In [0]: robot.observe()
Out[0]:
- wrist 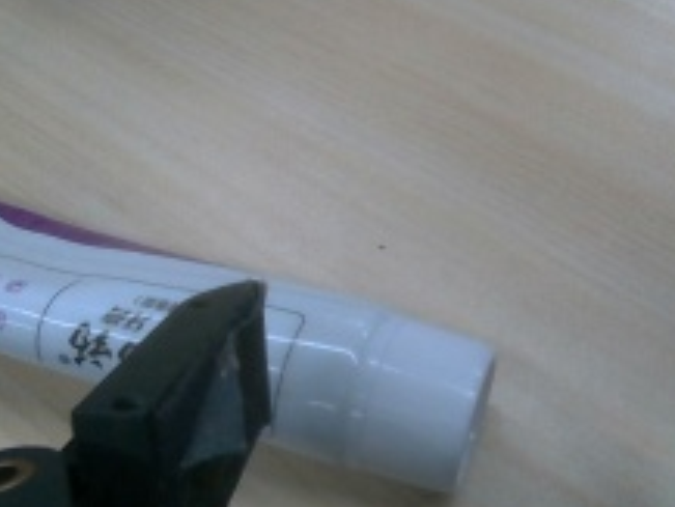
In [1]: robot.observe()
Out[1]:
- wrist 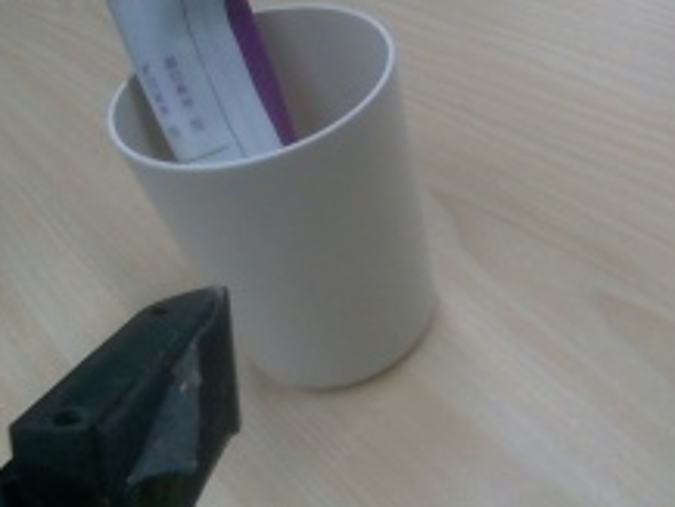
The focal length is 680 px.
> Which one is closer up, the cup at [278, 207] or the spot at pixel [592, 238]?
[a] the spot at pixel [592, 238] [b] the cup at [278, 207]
b
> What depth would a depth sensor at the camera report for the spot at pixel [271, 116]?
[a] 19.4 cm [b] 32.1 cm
a
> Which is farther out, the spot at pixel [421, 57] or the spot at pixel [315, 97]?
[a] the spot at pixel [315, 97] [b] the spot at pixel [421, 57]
b
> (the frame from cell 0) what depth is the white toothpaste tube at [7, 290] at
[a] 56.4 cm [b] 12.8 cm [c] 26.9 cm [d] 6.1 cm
b
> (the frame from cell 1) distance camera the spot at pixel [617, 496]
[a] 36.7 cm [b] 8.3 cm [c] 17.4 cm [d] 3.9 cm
c
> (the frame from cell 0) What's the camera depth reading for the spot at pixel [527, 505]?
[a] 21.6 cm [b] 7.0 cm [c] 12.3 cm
c
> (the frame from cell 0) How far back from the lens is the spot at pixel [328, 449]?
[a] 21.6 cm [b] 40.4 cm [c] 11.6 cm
c
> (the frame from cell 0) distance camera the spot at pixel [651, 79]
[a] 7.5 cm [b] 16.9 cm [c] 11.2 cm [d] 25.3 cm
b
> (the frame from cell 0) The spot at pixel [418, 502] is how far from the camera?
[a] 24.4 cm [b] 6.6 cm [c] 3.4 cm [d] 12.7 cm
d
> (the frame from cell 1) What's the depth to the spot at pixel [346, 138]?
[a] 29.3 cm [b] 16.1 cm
b
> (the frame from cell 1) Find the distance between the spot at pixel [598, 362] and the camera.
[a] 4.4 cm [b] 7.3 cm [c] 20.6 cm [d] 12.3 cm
c
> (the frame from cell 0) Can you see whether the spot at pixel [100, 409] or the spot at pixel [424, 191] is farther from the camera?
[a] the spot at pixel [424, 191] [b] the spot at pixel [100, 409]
a
